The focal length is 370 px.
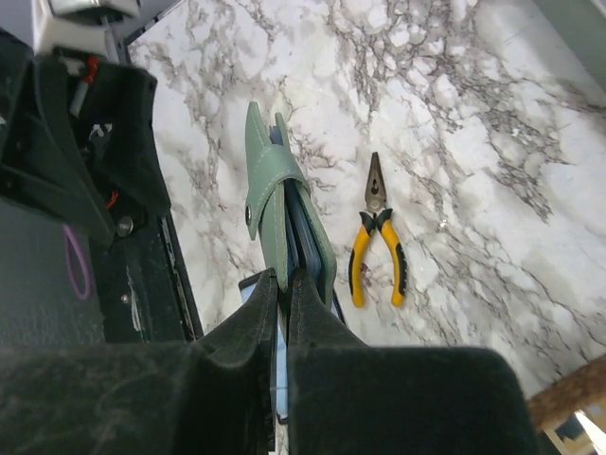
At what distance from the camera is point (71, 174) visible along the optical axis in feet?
0.820

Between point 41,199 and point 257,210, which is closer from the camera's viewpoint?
point 257,210

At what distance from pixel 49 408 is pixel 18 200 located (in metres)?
0.283

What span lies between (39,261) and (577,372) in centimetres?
70.8

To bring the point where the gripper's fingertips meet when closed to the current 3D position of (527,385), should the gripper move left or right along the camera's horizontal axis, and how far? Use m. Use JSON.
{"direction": "right", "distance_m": 0.025}

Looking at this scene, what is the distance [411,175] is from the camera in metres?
0.385

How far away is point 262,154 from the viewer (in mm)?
155

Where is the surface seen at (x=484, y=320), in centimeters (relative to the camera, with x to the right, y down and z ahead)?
(16.0, 8.1, 33.1)

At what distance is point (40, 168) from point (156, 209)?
101mm

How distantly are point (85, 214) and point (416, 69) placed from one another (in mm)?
356

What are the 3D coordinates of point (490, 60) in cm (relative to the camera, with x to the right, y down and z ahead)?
(19.0, -17.5, 37.8)

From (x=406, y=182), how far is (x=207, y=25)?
0.399m

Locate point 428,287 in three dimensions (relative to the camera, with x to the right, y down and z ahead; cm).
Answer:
(11.7, 5.5, 35.5)

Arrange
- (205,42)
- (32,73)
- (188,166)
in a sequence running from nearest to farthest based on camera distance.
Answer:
1. (32,73)
2. (188,166)
3. (205,42)

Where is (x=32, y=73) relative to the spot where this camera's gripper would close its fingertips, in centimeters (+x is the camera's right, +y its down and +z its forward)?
(-15.8, -11.3, 7.1)

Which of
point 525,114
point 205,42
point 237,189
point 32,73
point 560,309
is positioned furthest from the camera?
point 205,42

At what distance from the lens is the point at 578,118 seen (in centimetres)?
33.6

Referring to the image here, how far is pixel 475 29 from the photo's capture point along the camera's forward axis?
1.284 ft

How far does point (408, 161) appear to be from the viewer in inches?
15.33

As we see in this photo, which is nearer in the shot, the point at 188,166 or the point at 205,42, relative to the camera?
the point at 188,166

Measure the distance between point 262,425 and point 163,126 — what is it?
21.30 inches

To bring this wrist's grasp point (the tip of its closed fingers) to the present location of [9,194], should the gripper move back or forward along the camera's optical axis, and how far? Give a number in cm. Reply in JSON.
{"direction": "forward", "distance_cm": 9.9}

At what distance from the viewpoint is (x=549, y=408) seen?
11.56 inches

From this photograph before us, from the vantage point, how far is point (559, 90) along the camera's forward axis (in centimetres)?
34.7

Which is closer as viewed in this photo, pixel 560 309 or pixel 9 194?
pixel 9 194

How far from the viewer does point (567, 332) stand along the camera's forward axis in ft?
1.002

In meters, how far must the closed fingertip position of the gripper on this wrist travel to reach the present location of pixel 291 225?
0.022
